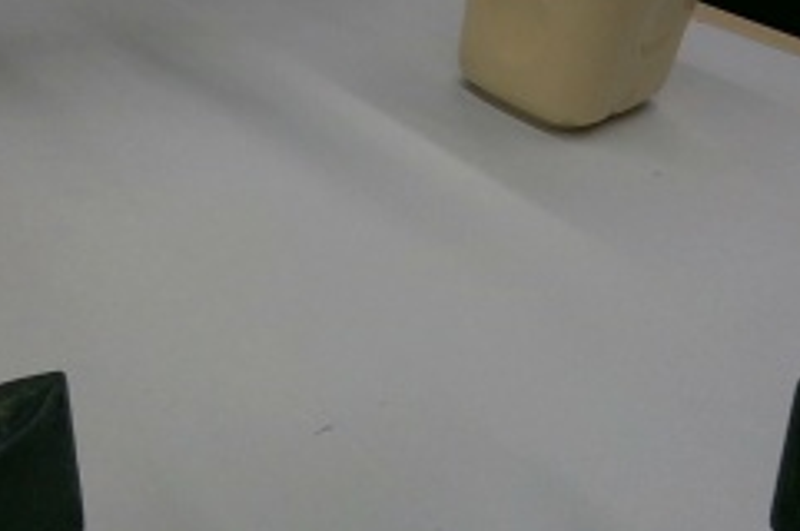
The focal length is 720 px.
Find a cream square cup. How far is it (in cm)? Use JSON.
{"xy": [572, 18], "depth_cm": 28.8}
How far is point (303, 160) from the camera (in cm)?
29.8
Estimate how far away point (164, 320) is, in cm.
22.4
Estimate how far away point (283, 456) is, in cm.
18.8
